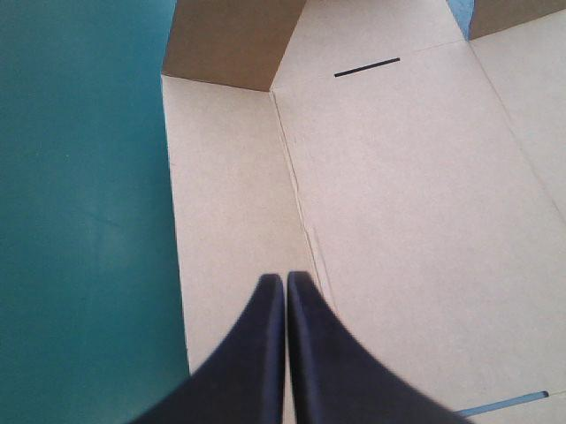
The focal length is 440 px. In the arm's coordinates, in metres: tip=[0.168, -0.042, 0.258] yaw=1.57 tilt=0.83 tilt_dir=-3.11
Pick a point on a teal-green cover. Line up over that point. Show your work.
Teal-green cover: pixel (80, 222)
Where the gripper would land: (297, 367)
Error right in the picture: about -0.178 m
Error up in the picture: about 0.122 m
Picture right, in the arm's axes = (cos(yaw), sin(yaw)) = (cos(1.57), sin(1.57)) = (0.001, 1.000)
Picture up, in the arm's axes = (-sin(yaw), cos(yaw)) = (-1.000, 0.001)
Move = error right * picture right + error up * picture up = -0.178 * (0.001, 1.000) + 0.122 * (-1.000, 0.001) = (-0.122, -0.178) m
New position = tip + move = (0.168, -0.042) + (-0.122, -0.178) = (0.046, -0.220) m
Length of the move = sqrt((-0.122)^2 + (-0.178)^2) = 0.216 m
Lined up already (within 0.02 m)? 0.216 >= 0.02, so no
